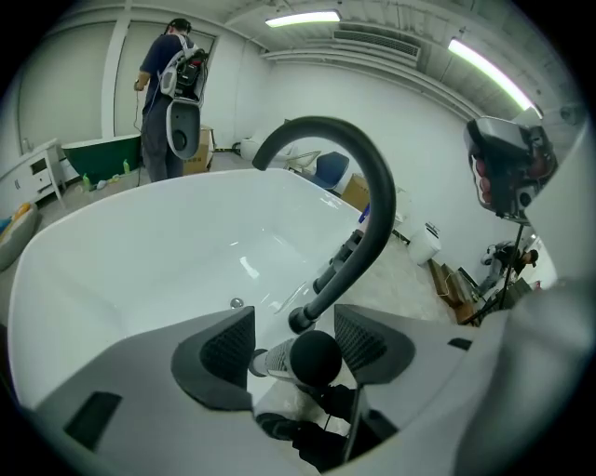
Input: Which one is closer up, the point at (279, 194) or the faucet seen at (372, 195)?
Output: the faucet seen at (372, 195)
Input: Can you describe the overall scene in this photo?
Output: A fisheye view shows a room with white walls, bright ceiling lights and a large, glossy white bathtub with a dark, curved spout in front of it. A person wearing a cap and a backpack-like device stands near a dark green tub in the background, and another person is partly visible on the right. Boxes and other items sit around the floor.
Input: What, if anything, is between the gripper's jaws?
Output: A rod-like fixture with a round black end is between the jaws.
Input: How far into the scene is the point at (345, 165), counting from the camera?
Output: ~152.7 cm
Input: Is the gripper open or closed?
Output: The gripper is open, with a clear gap between its two jaws.
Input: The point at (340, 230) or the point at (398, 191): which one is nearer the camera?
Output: the point at (340, 230)
